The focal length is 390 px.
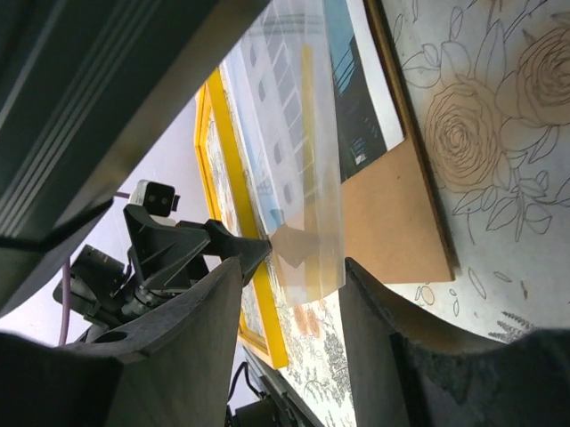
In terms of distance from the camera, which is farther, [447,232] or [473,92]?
[447,232]

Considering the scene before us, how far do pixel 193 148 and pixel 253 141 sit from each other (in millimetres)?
508

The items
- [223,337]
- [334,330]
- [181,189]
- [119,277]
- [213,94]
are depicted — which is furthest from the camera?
[181,189]

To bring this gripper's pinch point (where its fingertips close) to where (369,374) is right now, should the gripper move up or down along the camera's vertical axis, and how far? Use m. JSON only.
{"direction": "down", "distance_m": 0.017}

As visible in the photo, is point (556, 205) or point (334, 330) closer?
point (556, 205)

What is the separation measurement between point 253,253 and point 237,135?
0.155 metres

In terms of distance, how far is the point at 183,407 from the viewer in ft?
0.232

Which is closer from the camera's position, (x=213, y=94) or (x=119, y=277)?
(x=119, y=277)

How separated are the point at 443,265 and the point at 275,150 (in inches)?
8.31

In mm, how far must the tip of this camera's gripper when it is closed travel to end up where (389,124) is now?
80

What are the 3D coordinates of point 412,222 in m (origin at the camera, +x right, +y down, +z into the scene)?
(0.058, 0.004, 0.175)

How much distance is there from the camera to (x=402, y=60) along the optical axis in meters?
0.165

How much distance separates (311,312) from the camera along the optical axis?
355 millimetres

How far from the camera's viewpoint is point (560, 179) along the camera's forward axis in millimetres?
109

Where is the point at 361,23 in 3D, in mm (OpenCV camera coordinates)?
(36, -89, 180)

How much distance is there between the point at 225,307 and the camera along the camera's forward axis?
0.367 feet

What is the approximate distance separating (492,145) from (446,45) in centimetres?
4.2

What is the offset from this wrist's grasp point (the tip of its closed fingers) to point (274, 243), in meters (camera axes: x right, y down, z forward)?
(-0.013, 0.012, 0.269)

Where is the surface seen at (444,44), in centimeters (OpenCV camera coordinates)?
(5.9, -6.2, 14.1)

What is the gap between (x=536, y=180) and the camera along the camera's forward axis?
11.6 centimetres

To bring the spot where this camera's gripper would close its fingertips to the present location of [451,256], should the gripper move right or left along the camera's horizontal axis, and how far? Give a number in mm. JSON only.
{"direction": "right", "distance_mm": 68}

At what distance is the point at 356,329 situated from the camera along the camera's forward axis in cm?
10.4

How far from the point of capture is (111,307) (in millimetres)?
452

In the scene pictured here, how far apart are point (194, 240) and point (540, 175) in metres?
0.309

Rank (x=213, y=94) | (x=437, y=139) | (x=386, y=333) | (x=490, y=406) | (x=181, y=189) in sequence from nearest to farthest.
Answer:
1. (x=490, y=406)
2. (x=386, y=333)
3. (x=437, y=139)
4. (x=213, y=94)
5. (x=181, y=189)

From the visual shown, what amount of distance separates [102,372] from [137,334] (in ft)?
0.102

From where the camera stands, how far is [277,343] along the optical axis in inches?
19.03
